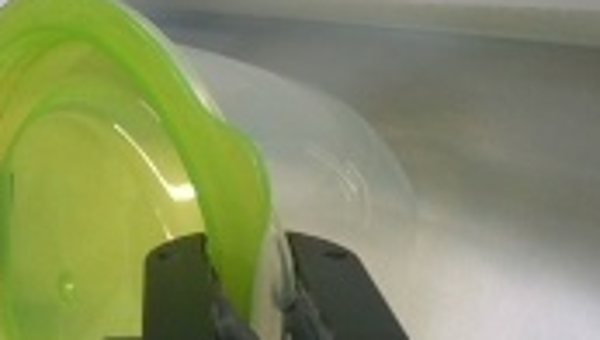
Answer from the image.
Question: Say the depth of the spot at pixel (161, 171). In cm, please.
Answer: 12.4cm.

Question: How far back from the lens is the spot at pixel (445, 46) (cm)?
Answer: 19.7cm.

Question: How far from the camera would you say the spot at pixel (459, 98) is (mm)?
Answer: 187mm.

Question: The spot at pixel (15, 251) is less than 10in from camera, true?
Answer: Yes.

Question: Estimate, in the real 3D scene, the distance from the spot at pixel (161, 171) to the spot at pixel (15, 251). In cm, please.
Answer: 5.8cm.

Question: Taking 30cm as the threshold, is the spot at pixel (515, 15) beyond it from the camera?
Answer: No.

